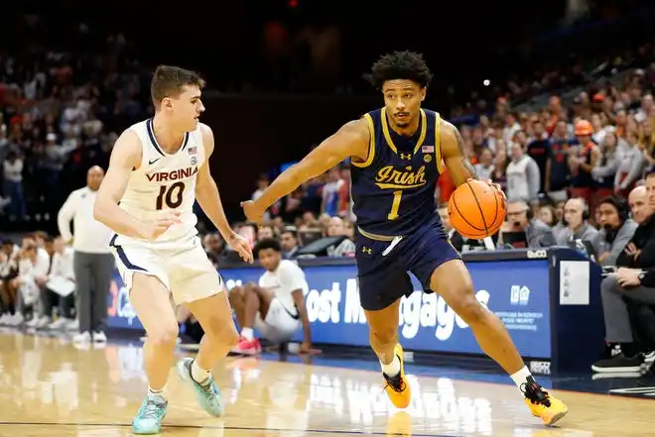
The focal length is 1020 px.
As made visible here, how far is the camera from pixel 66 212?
12.9m

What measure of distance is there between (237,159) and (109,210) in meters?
21.6

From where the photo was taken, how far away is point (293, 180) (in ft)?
18.7

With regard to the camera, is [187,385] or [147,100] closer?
[187,385]

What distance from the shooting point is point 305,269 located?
11.6 m

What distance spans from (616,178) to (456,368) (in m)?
4.73

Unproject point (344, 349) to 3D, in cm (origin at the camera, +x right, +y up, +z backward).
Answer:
(19, -141, -1094)

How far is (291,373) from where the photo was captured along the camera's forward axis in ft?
29.1

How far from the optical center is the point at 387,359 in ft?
20.3

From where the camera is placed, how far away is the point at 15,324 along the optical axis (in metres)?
18.3

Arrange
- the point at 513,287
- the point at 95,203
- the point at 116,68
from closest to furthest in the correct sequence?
the point at 95,203 → the point at 513,287 → the point at 116,68

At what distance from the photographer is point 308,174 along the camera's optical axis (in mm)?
5676

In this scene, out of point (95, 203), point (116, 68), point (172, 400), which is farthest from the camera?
point (116, 68)

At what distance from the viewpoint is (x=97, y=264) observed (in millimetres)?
12906

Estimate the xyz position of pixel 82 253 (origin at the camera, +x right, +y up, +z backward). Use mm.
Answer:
(-3092, -439, -12867)

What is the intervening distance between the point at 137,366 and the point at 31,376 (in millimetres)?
1347

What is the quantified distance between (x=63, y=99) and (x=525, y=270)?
58.5 feet

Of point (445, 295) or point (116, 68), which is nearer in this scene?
point (445, 295)

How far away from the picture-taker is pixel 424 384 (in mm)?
7805

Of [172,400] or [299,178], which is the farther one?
[172,400]

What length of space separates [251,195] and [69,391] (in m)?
19.6

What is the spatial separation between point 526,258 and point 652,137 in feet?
14.8

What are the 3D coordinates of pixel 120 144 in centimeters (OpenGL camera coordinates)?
(-113, 41, -558)
